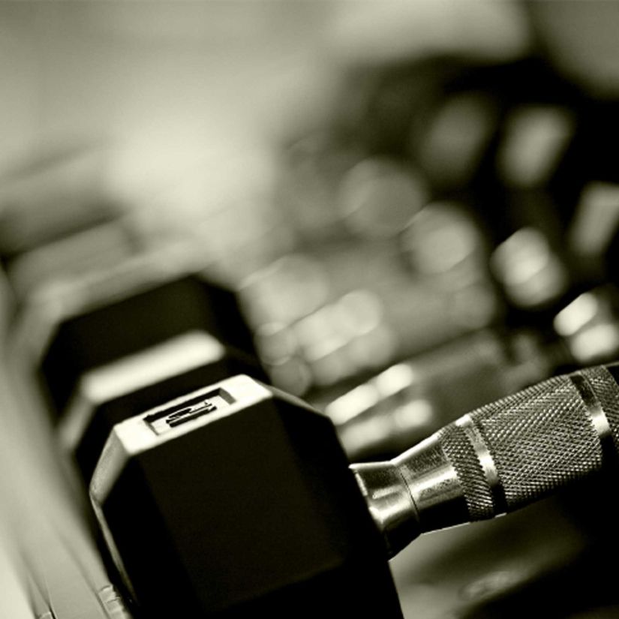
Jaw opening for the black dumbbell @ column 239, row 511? 9 centimetres
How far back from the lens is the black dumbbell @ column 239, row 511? 42 centimetres
